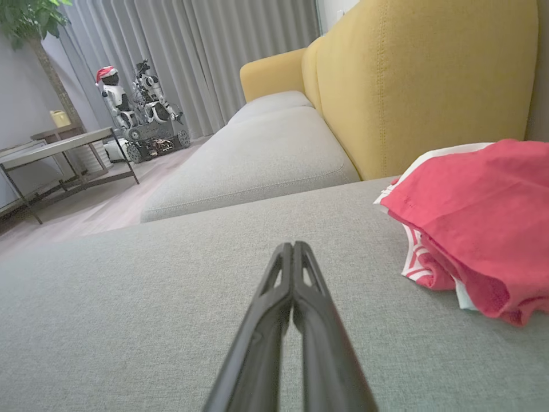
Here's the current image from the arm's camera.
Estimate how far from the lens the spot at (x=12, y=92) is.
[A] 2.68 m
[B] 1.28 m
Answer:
A
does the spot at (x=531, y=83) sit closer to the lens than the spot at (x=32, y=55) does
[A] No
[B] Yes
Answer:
B
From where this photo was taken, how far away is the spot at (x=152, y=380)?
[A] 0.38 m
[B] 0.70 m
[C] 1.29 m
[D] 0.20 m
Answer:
D
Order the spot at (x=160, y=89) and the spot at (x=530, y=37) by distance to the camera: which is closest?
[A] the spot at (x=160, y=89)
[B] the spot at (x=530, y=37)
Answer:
B
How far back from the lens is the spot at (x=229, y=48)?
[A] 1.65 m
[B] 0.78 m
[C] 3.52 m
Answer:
C
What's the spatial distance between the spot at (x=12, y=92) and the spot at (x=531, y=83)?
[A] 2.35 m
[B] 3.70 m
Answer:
B
